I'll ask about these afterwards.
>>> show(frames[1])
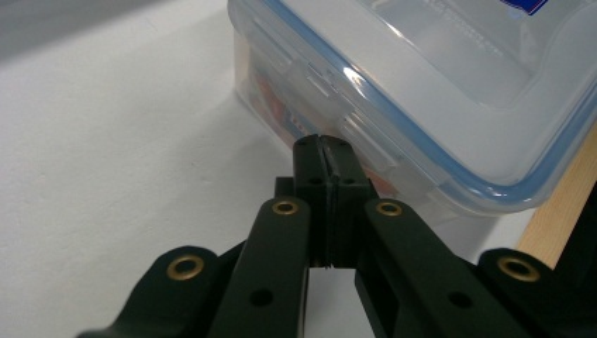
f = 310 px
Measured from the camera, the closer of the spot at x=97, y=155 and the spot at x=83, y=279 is the spot at x=83, y=279.
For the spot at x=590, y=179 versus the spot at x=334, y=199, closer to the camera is the spot at x=334, y=199.
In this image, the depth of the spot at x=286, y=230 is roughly 0.07 m.
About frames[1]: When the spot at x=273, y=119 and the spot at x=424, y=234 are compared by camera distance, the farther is the spot at x=273, y=119.
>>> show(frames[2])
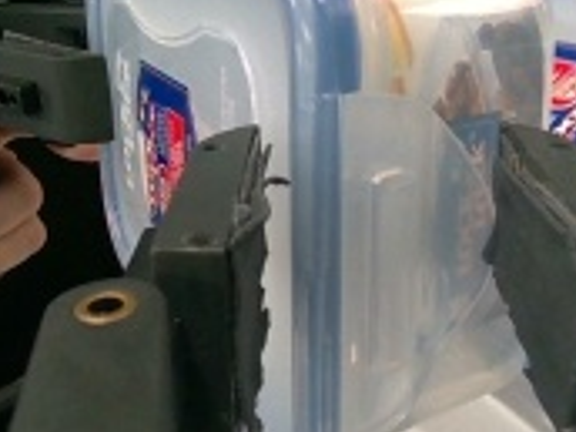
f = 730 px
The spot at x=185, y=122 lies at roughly 0.17 m from the camera.
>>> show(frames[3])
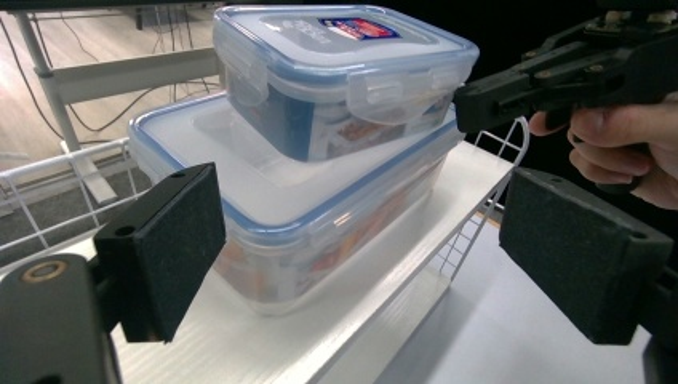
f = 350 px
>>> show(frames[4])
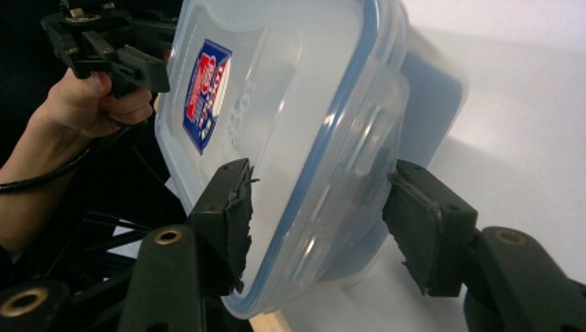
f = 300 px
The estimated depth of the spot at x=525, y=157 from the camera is 0.13 m.
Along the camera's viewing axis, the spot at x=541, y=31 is 0.15 m out.
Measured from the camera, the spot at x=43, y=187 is 0.35 m away.
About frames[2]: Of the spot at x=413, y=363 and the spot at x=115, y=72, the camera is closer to the spot at x=413, y=363.
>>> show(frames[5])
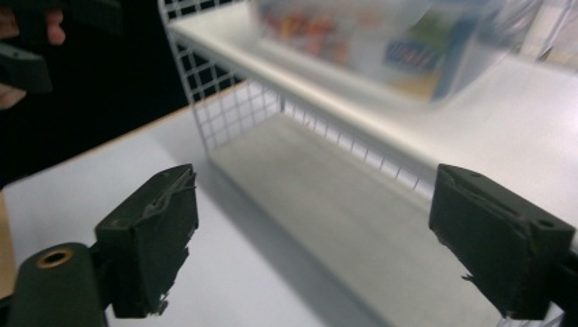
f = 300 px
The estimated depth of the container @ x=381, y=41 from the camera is 0.17 m.
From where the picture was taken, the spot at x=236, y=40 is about 0.28 m away.
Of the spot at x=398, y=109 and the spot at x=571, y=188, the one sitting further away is the spot at x=398, y=109.
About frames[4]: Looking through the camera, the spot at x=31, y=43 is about 0.89 m away.
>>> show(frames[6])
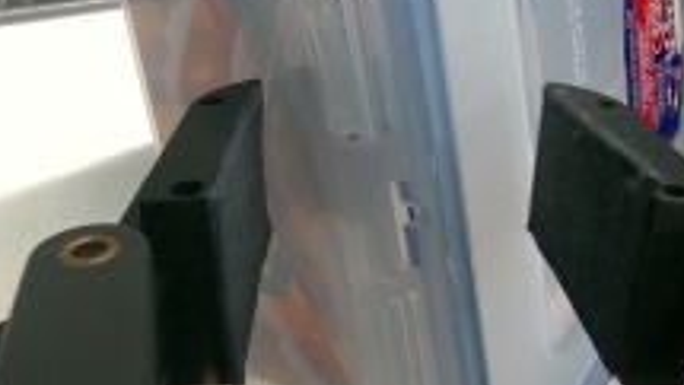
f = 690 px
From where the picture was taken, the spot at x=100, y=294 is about 0.07 m away.
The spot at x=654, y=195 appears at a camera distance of 0.08 m.
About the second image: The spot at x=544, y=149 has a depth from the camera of 0.10 m.
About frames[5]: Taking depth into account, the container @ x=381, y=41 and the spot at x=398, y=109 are 0.04 m apart.
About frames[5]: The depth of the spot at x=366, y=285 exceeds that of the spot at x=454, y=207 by 0.21 m.
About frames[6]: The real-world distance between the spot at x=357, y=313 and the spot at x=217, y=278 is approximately 0.06 m.
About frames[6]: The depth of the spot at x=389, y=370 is 0.14 m.
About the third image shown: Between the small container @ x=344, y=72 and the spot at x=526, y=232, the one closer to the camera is the spot at x=526, y=232.
